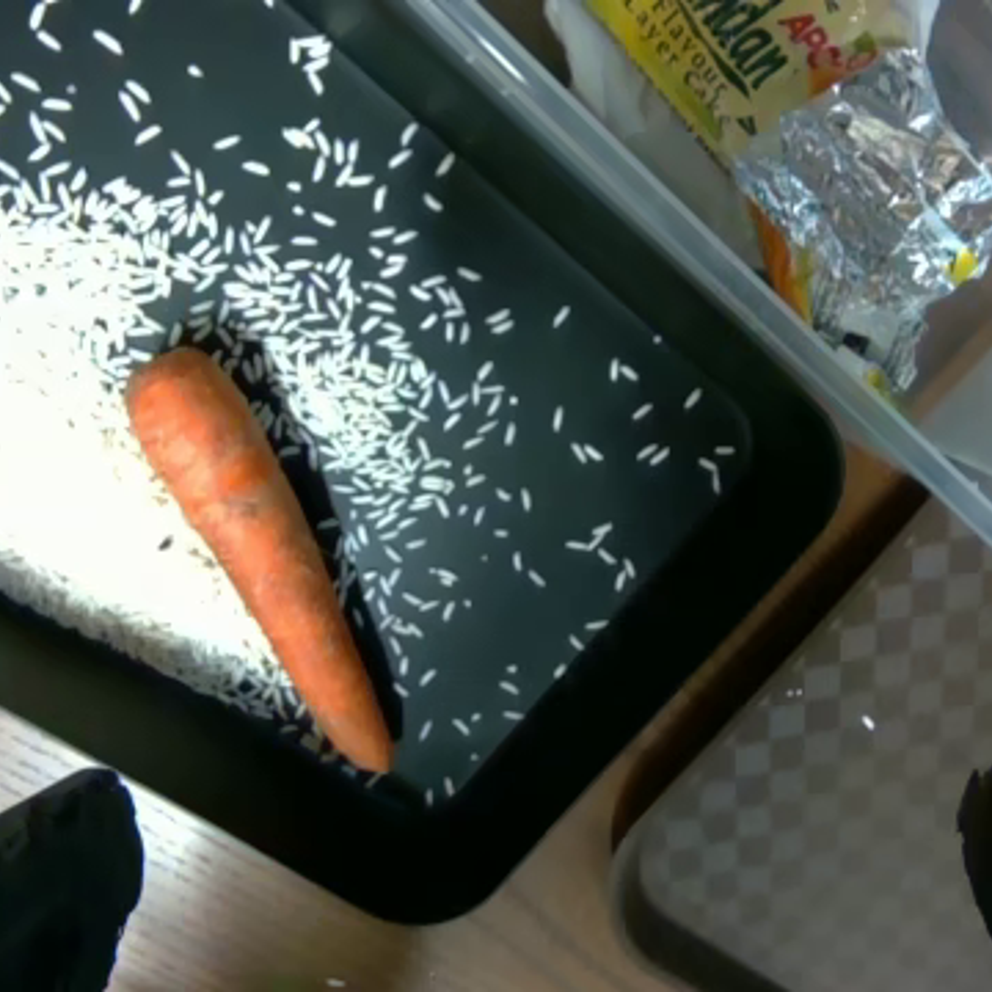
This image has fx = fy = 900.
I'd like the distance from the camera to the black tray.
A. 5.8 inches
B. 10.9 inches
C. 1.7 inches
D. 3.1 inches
B. 10.9 inches
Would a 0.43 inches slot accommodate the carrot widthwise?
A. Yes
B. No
B. No
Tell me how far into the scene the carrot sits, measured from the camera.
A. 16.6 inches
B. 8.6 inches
B. 8.6 inches
